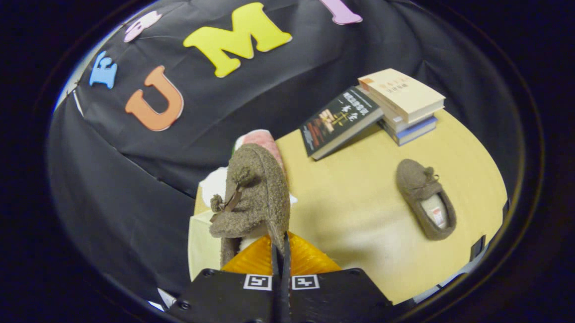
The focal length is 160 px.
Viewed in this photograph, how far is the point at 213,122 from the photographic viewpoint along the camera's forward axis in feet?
2.180

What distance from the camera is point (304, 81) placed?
59.5 cm

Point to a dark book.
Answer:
(339,122)

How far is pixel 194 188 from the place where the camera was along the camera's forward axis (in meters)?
0.932

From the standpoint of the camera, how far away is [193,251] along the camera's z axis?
282mm

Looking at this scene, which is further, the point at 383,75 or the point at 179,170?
the point at 179,170

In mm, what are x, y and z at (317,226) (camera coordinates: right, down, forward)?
(75, 183, 359)

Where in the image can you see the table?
(361,219)

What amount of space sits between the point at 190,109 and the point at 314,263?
76.9 centimetres

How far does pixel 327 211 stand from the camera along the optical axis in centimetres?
37.5

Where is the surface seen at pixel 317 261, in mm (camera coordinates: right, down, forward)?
(20, 75, 84)

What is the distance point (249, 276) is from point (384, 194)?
36.8 cm

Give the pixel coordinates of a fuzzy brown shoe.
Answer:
(252, 194)

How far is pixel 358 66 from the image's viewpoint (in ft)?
1.830

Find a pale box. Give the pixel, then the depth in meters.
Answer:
(202, 243), 0.328 meters

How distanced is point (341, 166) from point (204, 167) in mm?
744

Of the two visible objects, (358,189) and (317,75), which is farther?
(317,75)

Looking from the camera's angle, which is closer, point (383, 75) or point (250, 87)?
point (383, 75)

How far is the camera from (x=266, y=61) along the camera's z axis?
511mm

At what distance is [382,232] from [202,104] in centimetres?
81.4

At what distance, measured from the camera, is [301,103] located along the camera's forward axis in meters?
0.672
